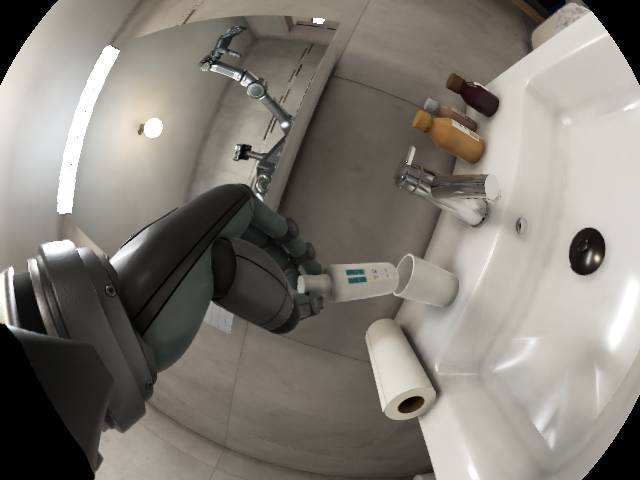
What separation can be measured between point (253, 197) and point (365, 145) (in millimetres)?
338

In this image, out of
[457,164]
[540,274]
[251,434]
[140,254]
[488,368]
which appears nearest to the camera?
[140,254]

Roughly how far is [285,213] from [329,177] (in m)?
0.117

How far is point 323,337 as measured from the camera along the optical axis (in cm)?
47.8

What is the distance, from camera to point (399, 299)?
450 millimetres

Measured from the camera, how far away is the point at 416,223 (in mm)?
420

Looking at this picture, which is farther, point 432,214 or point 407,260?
point 432,214

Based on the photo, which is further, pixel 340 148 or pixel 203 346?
pixel 203 346

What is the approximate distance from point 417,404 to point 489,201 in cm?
27.1

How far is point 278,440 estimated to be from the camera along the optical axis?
0.584 meters

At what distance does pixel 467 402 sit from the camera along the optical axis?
0.173 meters

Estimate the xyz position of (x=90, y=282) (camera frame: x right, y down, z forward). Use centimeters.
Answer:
(-5.6, 1.0, 3.0)

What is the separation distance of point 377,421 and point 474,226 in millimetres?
689

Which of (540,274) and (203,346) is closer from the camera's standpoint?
(540,274)

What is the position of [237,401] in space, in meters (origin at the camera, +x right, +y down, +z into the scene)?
(-0.284, 0.556, 0.552)

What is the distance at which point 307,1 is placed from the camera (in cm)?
33.4

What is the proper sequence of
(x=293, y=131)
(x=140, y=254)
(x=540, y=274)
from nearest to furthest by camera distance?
(x=140, y=254) → (x=540, y=274) → (x=293, y=131)

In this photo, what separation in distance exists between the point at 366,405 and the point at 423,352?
1.300ft

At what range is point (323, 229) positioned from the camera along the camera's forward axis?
0.437 m

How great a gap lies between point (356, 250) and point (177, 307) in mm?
403

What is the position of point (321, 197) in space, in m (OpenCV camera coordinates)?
(0.003, -0.086, 0.427)

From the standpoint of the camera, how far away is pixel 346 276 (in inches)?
7.77

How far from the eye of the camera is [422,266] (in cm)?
27.4
